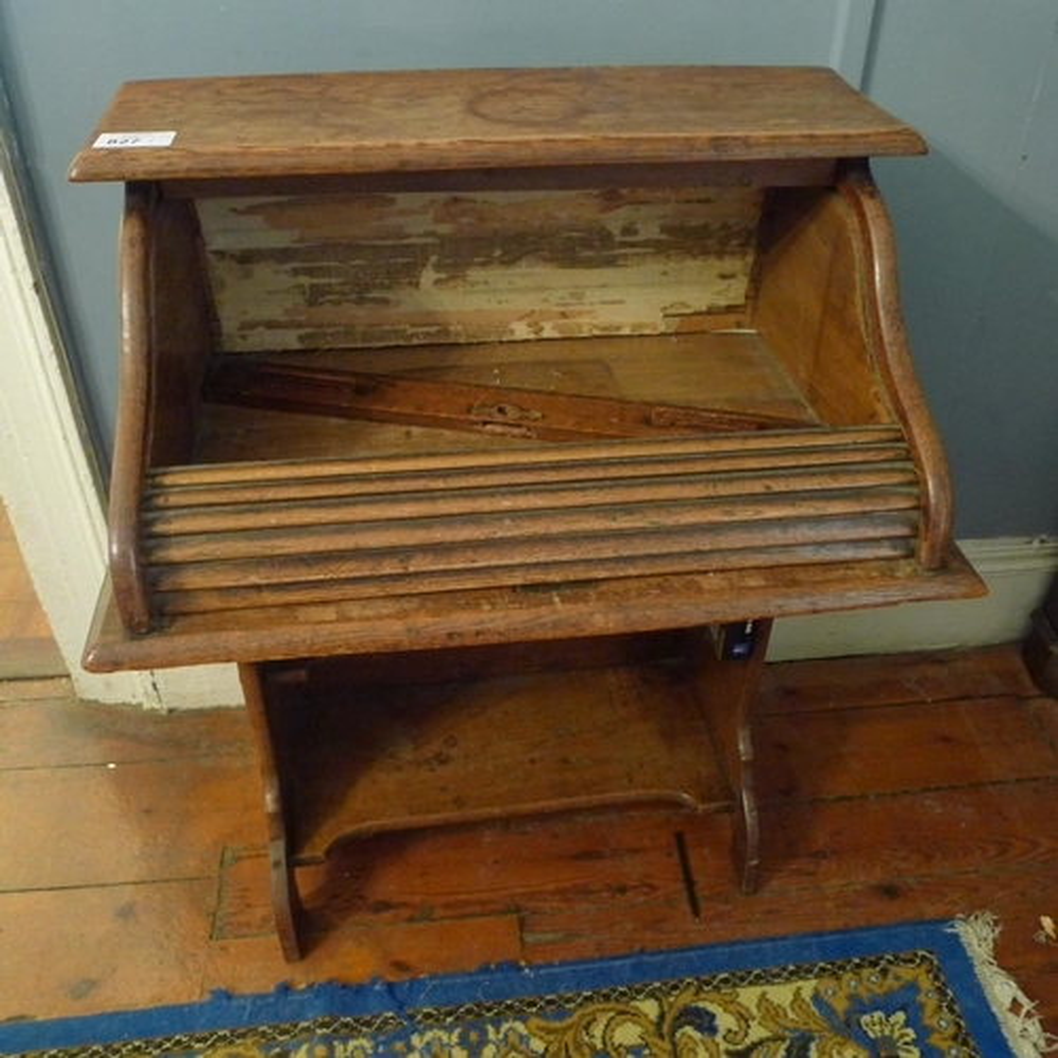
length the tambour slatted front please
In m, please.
0.62 metres.
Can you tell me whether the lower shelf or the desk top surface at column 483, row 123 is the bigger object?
The desk top surface.
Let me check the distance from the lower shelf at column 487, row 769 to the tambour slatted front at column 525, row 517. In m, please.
0.50 metres.
